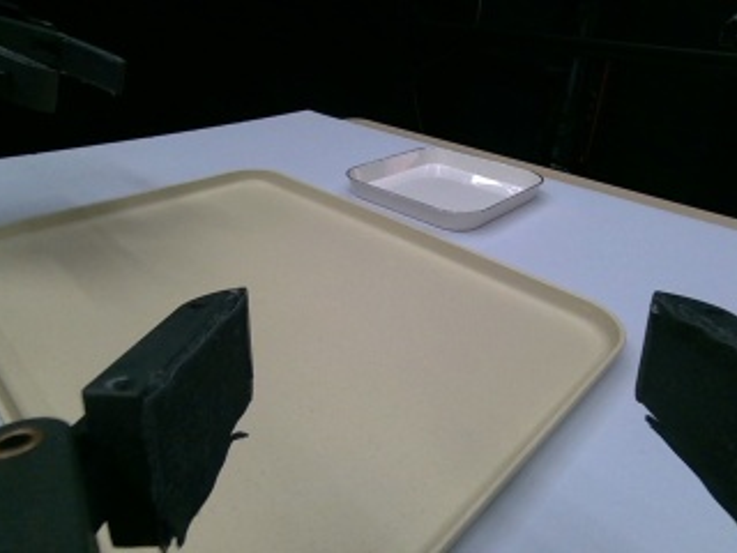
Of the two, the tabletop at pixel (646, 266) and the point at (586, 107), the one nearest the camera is the tabletop at pixel (646, 266).
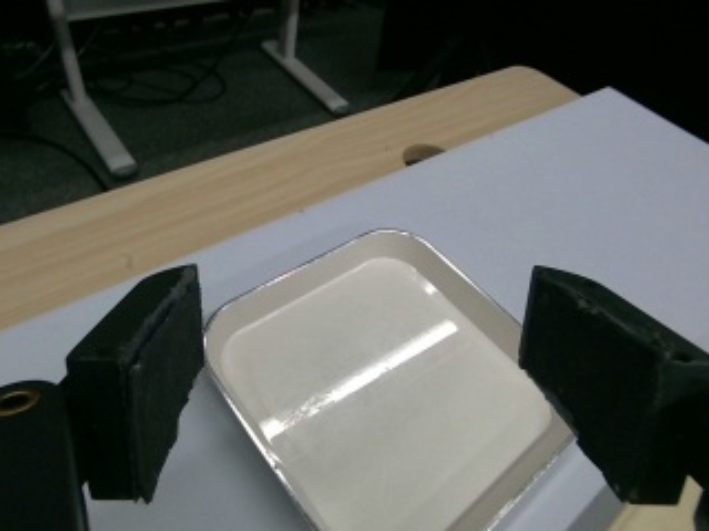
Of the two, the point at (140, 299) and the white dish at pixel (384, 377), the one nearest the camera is the point at (140, 299).
